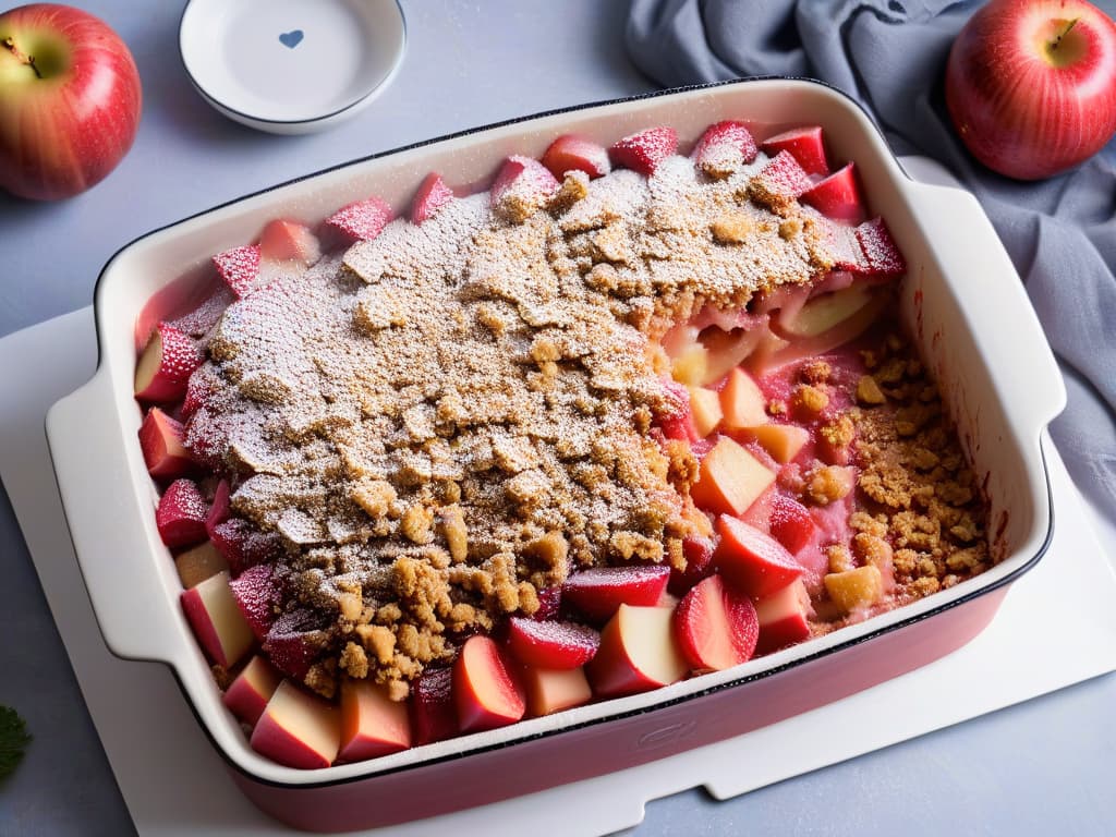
In three-dimensional space, how far apart are the diced apple piece located at column 637, row 653 and the baking dish handle located at column 111, row 526 in m?
Approximately 0.192 m.
Could you estimate how far the apple and rhubarb crumble is from the camera in m?
Approximately 0.670 m.
Give me the range from the camera to the diced apple piece located at column 637, row 653. Use m.
Approximately 0.638 m.
Which sits in front relative to the camera, the surface at column 242, row 270 or the surface at column 147, row 118?
The surface at column 242, row 270.
Find the distance between the apple and rhubarb crumble located at column 552, row 444 and the surface at column 242, row 270. Use m.
Approximately 0.143 m.
Kindly provide the distance between the red apple skin piece located at column 614, row 590 and the surface at column 21, row 713. Use m.
Approximately 0.248 m.
Taking 0.9 m as the threshold, is the baking dish handle located at column 111, row 526 beyond it from the camera? Yes or no?
No.
